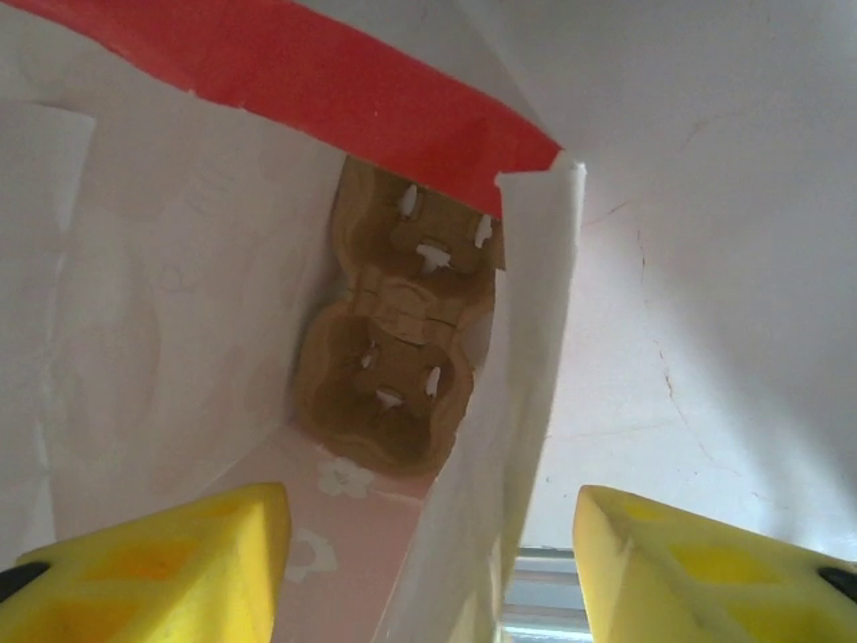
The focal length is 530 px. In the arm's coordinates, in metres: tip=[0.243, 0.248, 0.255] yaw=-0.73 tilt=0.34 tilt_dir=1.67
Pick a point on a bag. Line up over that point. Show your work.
Bag: pixel (170, 268)
Where the gripper would land: (532, 287)
Error right in the image: about -0.126 m
Error up in the image: about 0.027 m
Image right, in the arm's axes = (cos(yaw), sin(yaw)) = (cos(-0.73), sin(-0.73)) = (0.745, -0.667)
Image up, in the arm's axes = (-sin(yaw), cos(yaw)) = (0.667, 0.745)
Move = error right * image right + error up * image up = -0.126 * (0.745, -0.667) + 0.027 * (0.667, 0.745) = (-0.076, 0.104) m
New position = tip + move = (0.243, 0.248) + (-0.076, 0.104) = (0.167, 0.352) m
Distance to move = sqrt((-0.076)^2 + 0.104^2) = 0.129 m
Lined up already (within 0.02 m)? 0.129 >= 0.02, so no
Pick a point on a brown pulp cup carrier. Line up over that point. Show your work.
Brown pulp cup carrier: pixel (384, 374)
Where the gripper would land: (532, 287)
Error right in the image: about -0.095 m
Error up in the image: about -0.065 m
Image right, in the arm's axes = (cos(yaw), sin(yaw)) = (cos(-0.73), sin(-0.73)) = (0.745, -0.667)
Image up, in the arm's axes = (-sin(yaw), cos(yaw)) = (0.667, 0.745)
Move = error right * image right + error up * image up = -0.095 * (0.745, -0.667) + (-0.065) * (0.667, 0.745) = (-0.114, 0.015) m
New position = tip + move = (0.243, 0.248) + (-0.114, 0.015) = (0.129, 0.263) m
Distance to move = sqrt((-0.114)^2 + 0.015^2) = 0.115 m
Lined up already (within 0.02 m)? 0.115 >= 0.02, so no
